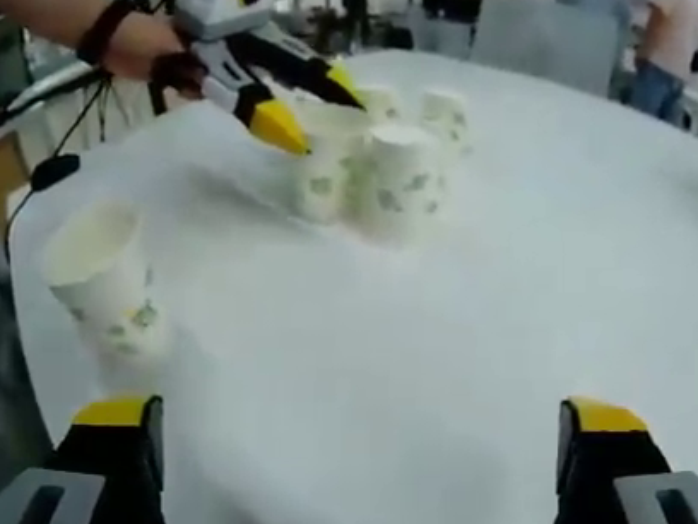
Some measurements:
Operator: For the spot at (149, 250) and the spot at (307, 315), which is farther from the camera?
A. the spot at (307, 315)
B. the spot at (149, 250)
Robot: B. the spot at (149, 250)
Operator: For the spot at (510, 518) and the spot at (182, 17), which is farther from the camera?
A. the spot at (510, 518)
B. the spot at (182, 17)
Robot: B. the spot at (182, 17)
Operator: For the spot at (317, 267) and the spot at (317, 28), which is farther from the camera?
A. the spot at (317, 28)
B. the spot at (317, 267)
Robot: A. the spot at (317, 28)
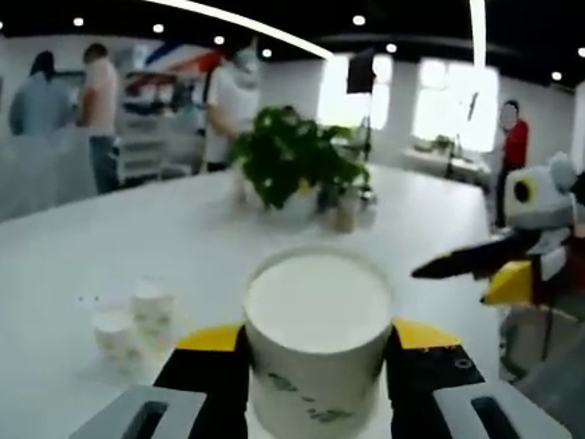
Operator: For the spot at (138, 130) and the spot at (139, 99), which is farther from the camera?
A. the spot at (138, 130)
B. the spot at (139, 99)
Robot: B. the spot at (139, 99)
Operator: For the spot at (307, 268) and the spot at (189, 98), which is farther from the camera?
A. the spot at (307, 268)
B. the spot at (189, 98)
Robot: B. the spot at (189, 98)
Operator: For the spot at (378, 297) and the spot at (91, 181), which is farther from the camera?
A. the spot at (378, 297)
B. the spot at (91, 181)
Robot: B. the spot at (91, 181)
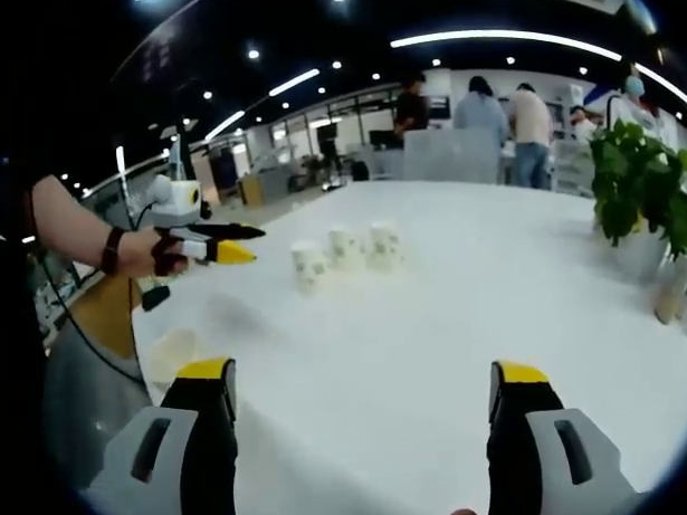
Operator: For the spot at (265, 103) and the spot at (479, 249), which is farther from the camera?
A. the spot at (265, 103)
B. the spot at (479, 249)
Robot: A. the spot at (265, 103)
Operator: For the spot at (349, 291) and the spot at (425, 145), which is farther from the camera?
A. the spot at (349, 291)
B. the spot at (425, 145)
Robot: B. the spot at (425, 145)
Operator: For the spot at (302, 421) and the spot at (518, 324), which is farther from the camera?
A. the spot at (302, 421)
B. the spot at (518, 324)
Robot: B. the spot at (518, 324)
